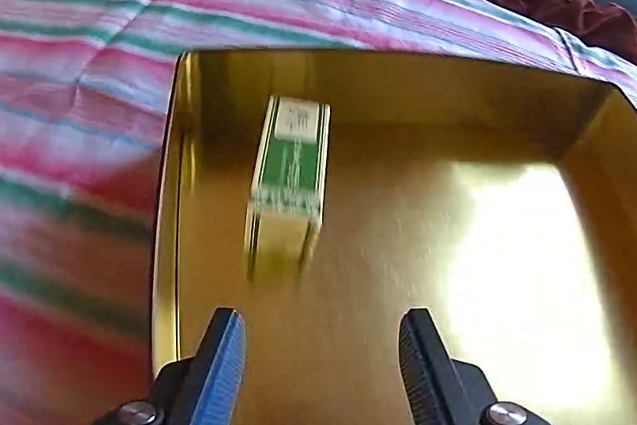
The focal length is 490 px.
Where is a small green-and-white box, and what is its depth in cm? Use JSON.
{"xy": [285, 201], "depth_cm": 19.9}
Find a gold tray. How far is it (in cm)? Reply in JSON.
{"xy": [513, 201], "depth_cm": 26.3}
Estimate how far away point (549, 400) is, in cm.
19.0
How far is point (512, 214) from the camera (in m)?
0.26
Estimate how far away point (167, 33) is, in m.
0.31
